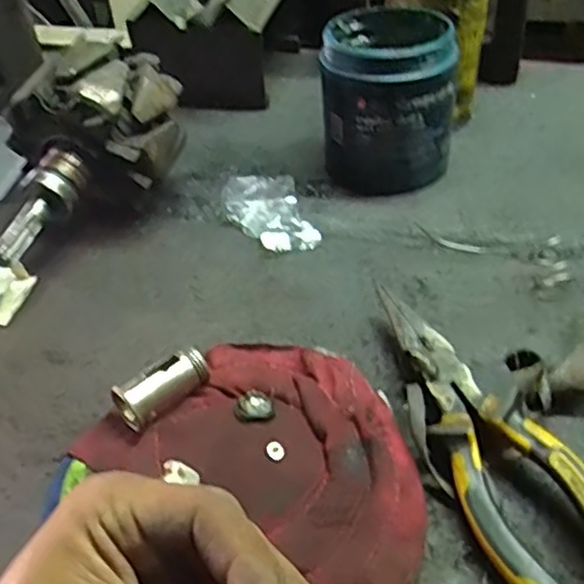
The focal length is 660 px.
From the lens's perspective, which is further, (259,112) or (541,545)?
(259,112)

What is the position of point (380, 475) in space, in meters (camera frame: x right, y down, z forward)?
(0.039, 0.081, 0.288)

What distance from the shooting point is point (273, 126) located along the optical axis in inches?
22.27

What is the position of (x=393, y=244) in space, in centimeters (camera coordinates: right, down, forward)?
(6.7, -3.1, 43.5)

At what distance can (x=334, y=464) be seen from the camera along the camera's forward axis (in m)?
0.292

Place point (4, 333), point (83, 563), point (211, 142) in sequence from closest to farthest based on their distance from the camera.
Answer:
point (83, 563) < point (4, 333) < point (211, 142)

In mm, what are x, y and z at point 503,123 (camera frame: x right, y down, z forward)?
(177, -141, 548)

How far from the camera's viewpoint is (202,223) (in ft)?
1.530

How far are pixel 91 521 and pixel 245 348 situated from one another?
0.517 feet

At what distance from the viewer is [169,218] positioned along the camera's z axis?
18.37 inches

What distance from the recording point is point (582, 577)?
0.257 meters

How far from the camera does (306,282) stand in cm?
41.3

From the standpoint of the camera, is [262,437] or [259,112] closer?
[262,437]

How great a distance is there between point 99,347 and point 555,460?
25.2 cm

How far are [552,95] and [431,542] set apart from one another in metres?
0.445

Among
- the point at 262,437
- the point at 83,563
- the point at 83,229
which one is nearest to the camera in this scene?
the point at 83,563

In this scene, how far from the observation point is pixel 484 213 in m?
0.445

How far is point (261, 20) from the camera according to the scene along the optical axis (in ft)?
1.779

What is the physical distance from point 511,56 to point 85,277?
41.1 cm

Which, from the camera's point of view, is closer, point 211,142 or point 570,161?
point 570,161

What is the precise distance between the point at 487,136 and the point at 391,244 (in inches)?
6.49

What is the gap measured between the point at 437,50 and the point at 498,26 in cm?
18.3

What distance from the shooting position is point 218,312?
39.8cm
